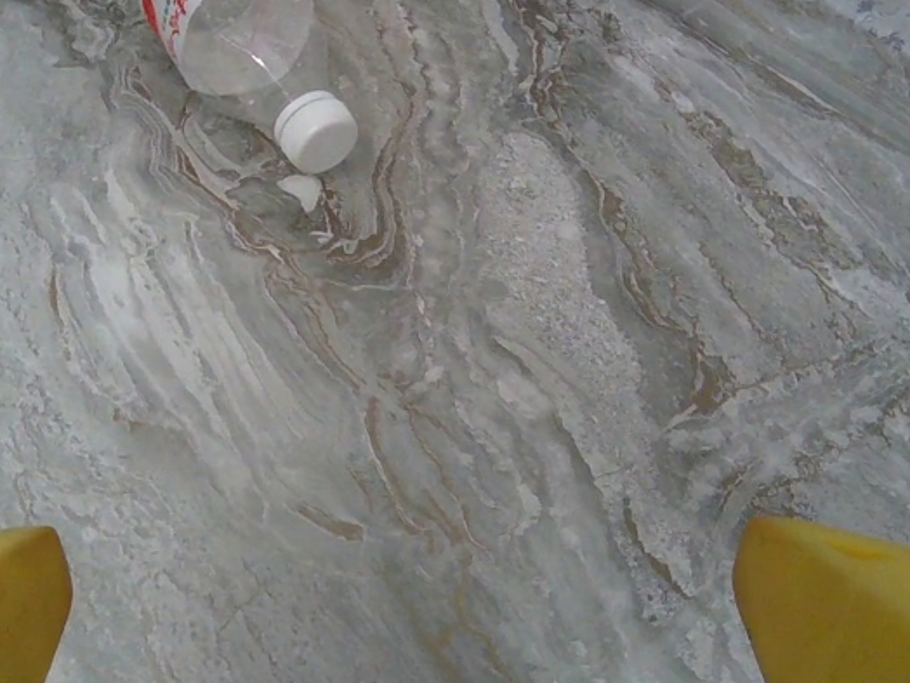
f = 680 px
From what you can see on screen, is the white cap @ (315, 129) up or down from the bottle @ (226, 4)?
Down.
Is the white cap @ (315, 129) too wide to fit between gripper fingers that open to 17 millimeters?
Yes.
